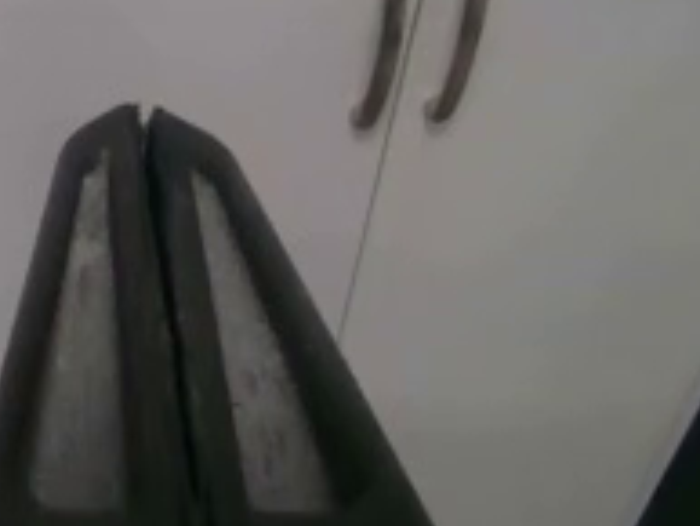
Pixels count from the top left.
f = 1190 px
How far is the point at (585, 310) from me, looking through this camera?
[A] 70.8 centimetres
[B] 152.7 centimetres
[A] 70.8 centimetres

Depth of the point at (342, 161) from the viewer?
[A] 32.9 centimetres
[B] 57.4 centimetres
[B] 57.4 centimetres

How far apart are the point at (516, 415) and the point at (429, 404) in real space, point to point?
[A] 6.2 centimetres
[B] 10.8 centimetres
[A] 6.2 centimetres

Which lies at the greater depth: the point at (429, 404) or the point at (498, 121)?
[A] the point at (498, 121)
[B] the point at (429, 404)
[B] the point at (429, 404)

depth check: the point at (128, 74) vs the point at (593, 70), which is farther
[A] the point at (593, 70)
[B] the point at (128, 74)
[A] the point at (593, 70)

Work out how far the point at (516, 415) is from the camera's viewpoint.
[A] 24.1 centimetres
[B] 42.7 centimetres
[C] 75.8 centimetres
[C] 75.8 centimetres

